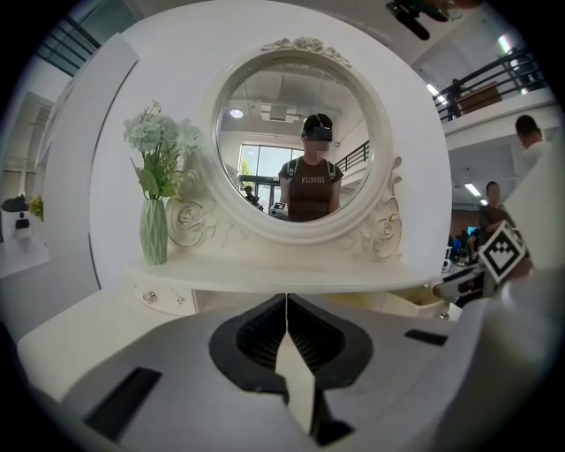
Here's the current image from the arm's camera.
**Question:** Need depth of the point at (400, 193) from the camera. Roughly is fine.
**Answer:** Roughly 0.32 metres.

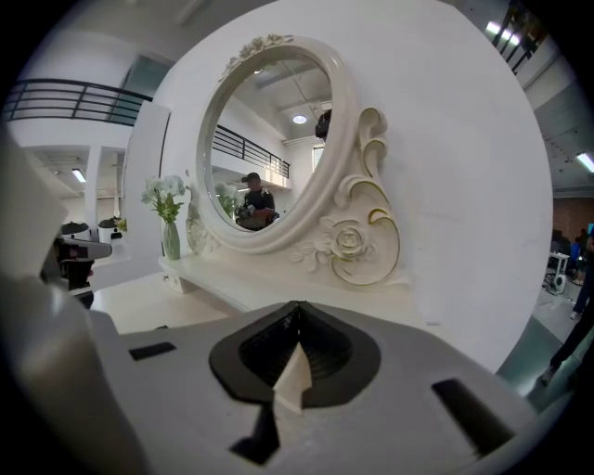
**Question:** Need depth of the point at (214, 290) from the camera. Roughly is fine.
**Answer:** Roughly 0.24 metres.

